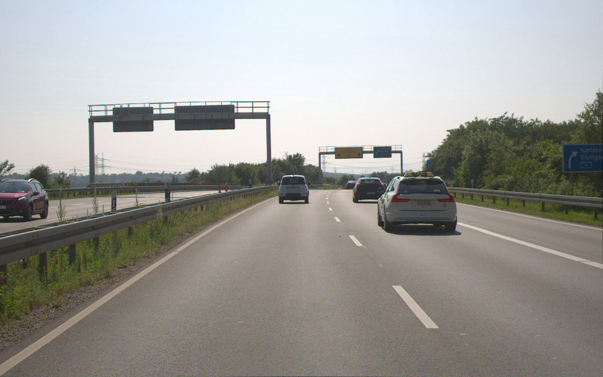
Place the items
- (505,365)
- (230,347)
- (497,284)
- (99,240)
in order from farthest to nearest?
(99,240)
(497,284)
(230,347)
(505,365)

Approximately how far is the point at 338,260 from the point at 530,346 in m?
9.04

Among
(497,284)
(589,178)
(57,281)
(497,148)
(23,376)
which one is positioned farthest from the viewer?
(497,148)

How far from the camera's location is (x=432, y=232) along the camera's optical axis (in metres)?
27.1

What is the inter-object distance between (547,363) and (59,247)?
7359 mm

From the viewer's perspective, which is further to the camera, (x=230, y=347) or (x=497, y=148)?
(x=497, y=148)

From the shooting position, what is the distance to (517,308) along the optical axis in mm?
12125

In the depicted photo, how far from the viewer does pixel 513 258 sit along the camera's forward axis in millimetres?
18920

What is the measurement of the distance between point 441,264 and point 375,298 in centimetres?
503

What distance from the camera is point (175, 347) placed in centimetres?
941

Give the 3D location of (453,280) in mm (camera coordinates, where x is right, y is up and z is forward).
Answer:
(2202, -1352, 15368)

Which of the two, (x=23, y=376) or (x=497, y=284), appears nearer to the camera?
(x=23, y=376)

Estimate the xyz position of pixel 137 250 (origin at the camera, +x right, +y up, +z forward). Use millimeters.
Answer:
(-2855, -1151, 18960)

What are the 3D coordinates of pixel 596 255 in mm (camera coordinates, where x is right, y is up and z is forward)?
(5486, -1296, 19901)

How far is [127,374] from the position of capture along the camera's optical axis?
8100mm

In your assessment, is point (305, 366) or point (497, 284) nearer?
point (305, 366)

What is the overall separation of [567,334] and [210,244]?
13239mm

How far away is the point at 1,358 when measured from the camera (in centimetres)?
886

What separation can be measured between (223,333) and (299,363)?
5.74 feet

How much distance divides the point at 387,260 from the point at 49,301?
769cm

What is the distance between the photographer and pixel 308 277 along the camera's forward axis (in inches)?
608

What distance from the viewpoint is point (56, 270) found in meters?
15.1

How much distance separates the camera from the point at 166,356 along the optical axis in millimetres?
8915
